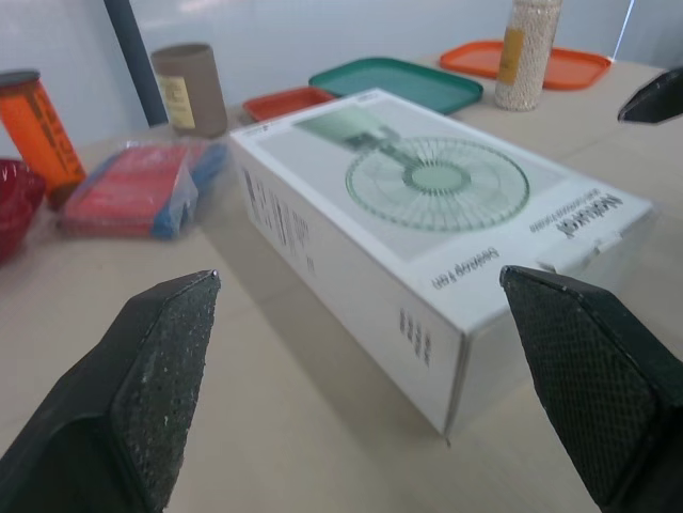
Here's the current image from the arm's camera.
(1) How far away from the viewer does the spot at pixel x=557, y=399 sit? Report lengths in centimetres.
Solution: ~8.0 cm
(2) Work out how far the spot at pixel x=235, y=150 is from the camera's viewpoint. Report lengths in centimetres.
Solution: ~32.3 cm
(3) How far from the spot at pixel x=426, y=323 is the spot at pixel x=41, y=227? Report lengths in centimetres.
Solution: ~37.7 cm
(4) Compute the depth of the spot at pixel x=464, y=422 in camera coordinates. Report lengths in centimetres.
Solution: ~21.9 cm
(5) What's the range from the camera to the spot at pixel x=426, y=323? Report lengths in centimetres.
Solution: ~18.7 cm
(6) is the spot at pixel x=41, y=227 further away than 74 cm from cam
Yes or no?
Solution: no
